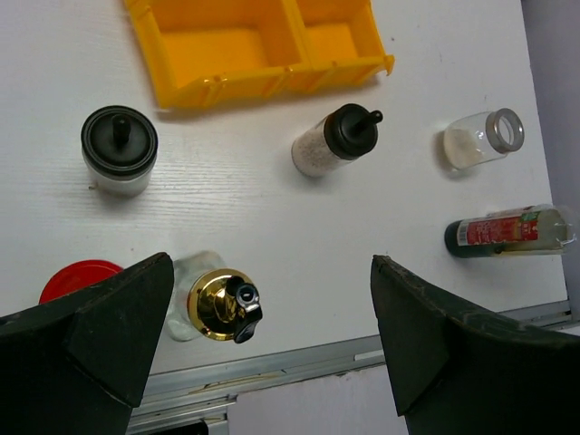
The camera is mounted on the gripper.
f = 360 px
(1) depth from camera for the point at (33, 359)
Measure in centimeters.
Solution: 6.7 centimeters
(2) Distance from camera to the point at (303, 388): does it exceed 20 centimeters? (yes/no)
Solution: yes
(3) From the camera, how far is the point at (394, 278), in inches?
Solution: 4.6 inches
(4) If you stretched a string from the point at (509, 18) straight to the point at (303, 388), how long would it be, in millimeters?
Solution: 853 millimeters
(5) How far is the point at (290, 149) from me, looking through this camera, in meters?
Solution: 0.495 meters
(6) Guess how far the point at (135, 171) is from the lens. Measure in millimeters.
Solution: 309 millimeters
